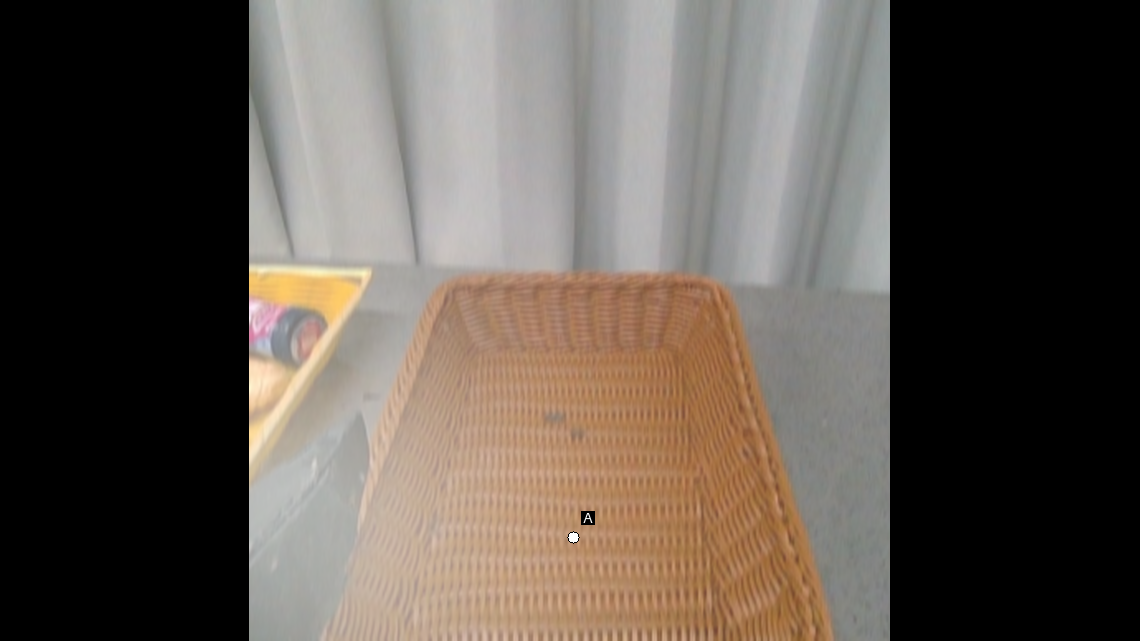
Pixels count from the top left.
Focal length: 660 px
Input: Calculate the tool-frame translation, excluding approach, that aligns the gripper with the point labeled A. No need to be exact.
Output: Left by 8 mm, down by 269 mm
